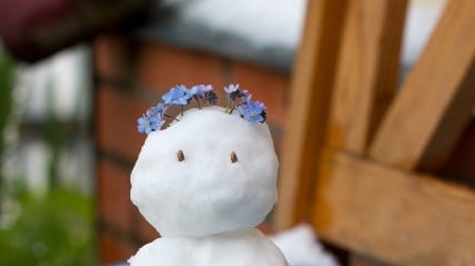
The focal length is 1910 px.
For a two-finger grasp, how wide is the snowman head?
A) 2.3 cm B) 5.0 cm C) 10.7 cm D) 1.1 cm
Answer:
B
In the real world, how long is the blue flower crown?
A) 4.1 cm B) 5.9 cm C) 8.4 cm D) 2.9 cm
Answer:
A
What's the length of the vector from the blue flower crown @ 202,100 to the snowman head @ 205,165?
A) 3.4 cm B) 2.1 cm C) 5.4 cm
Answer:
A
How far back from the lens is the snowman head?
A) 61.7 cm B) 31.5 cm
Answer:
A
Estimate the camera's range to the blue flower crown.
A) 33.3 cm B) 123.8 cm C) 64.2 cm
Answer:
C
